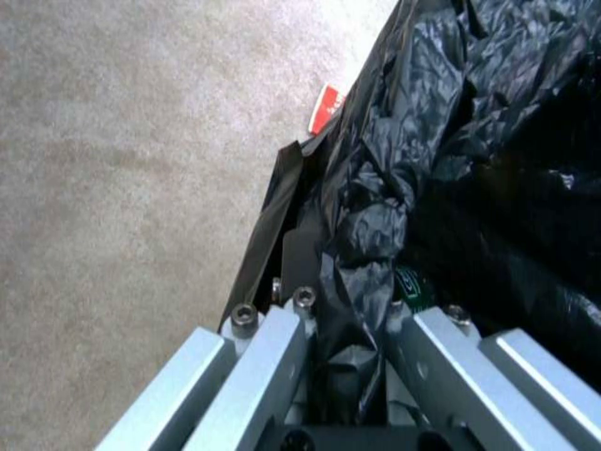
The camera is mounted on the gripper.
Tell me how far into the scene point (66,102) sits, measured from the camera. Answer in centimetres. Answer in JSON. -> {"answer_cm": 47.1}
need distance point (69,303) to point (186,103)
Answer in centimetres. Answer in JSON. -> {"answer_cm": 32.8}
Which of point (82,175) and point (309,31) is at the greater distance from the camera? Answer in JSON. -> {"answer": "point (309,31)"}
In this picture, how far from the camera is point (186,103)? Answer in centimetres. Answer in JSON. -> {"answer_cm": 58.6}
Judging from the image, how far is point (348,28) from point (82,175)? Answer in centimetres. Answer in JSON. -> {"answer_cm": 85.9}
Measure the straight-line distance from point (74,301) to point (66,102). Answer in centimetres. Answer in JSON. -> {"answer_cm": 24.1}
In this picture, how far from the camera is point (74,301)? Answer in centimetres. Answer in JSON. -> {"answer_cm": 39.3}
distance from camera to point (69,303)? Answer in centimetres. Answer in JSON. -> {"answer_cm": 38.9}
